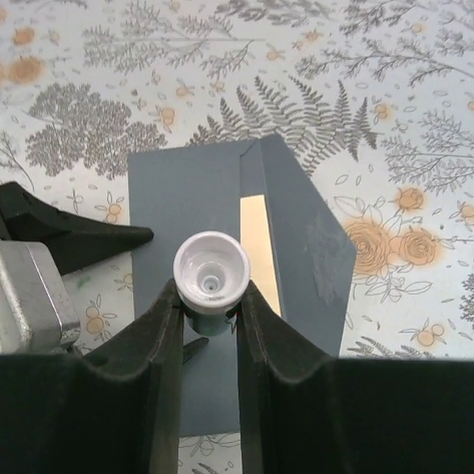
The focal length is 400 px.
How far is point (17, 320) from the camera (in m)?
0.122
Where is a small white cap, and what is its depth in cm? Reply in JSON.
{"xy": [210, 261], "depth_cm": 10.2}
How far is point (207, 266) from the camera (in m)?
0.102
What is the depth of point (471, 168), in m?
0.315
